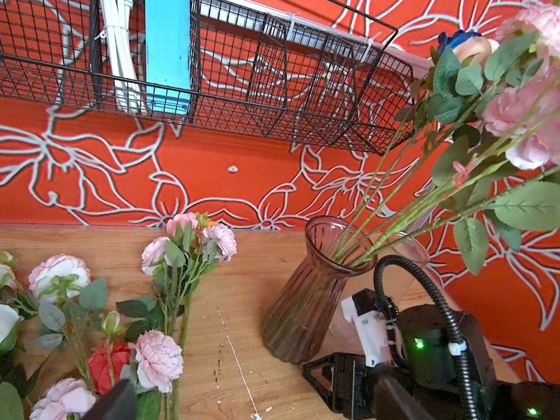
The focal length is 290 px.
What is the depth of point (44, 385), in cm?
35.9
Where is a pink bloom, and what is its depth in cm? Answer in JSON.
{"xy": [158, 358], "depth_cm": 34.8}
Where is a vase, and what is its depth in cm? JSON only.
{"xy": [297, 318], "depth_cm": 42.5}
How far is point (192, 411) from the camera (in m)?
0.38
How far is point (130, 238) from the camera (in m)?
0.57
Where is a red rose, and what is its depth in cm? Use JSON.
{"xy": [114, 356], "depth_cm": 35.9}
